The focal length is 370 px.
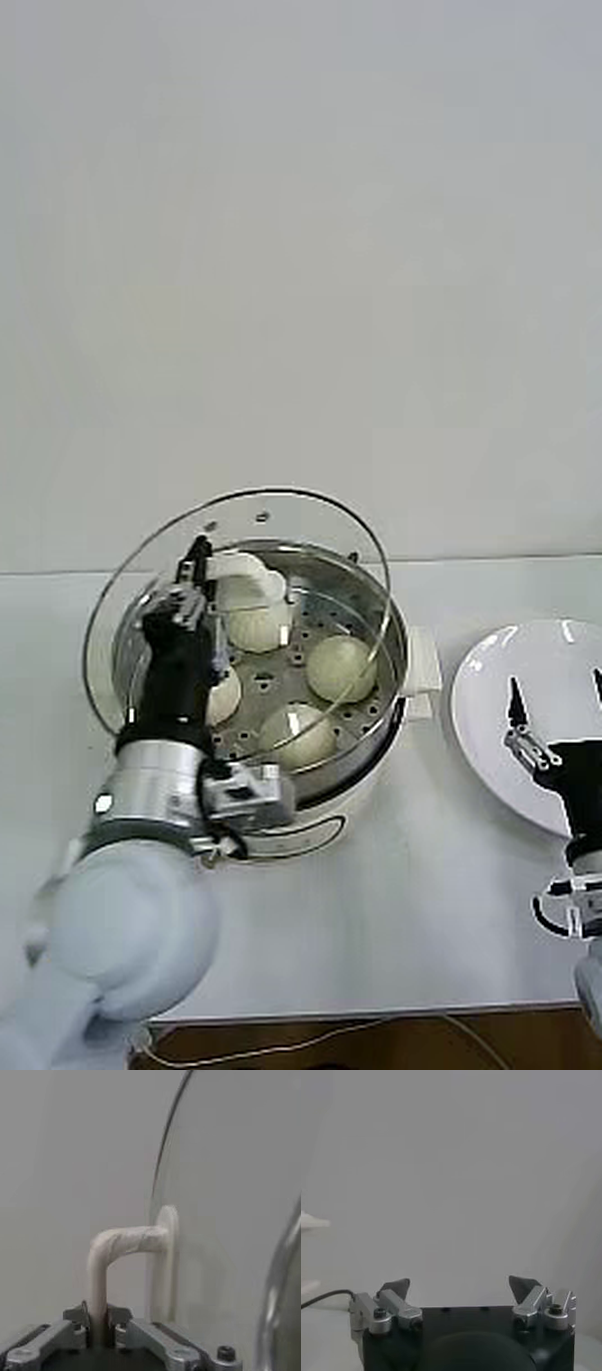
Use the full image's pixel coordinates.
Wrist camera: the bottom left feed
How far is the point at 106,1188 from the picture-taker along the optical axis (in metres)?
0.525

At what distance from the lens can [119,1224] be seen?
0.525 m

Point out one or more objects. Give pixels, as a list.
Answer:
- glass [252, 1187]

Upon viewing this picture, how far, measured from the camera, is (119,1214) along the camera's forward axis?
526 mm

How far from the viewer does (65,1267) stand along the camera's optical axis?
509 millimetres

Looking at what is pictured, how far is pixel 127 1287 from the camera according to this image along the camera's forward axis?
527 mm

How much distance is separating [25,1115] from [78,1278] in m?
0.246

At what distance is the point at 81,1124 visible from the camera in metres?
0.525

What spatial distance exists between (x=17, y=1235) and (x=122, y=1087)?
0.262 meters

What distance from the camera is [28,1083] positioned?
0.514 metres

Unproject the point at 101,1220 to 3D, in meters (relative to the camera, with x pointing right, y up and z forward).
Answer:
(-0.070, -0.001, 0.521)

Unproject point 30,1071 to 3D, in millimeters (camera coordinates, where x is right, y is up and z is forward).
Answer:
(-173, 217, 516)

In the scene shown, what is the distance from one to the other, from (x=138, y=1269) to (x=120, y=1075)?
0.279m

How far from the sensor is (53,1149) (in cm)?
51.5

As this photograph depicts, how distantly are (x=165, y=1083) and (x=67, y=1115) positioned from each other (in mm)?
148
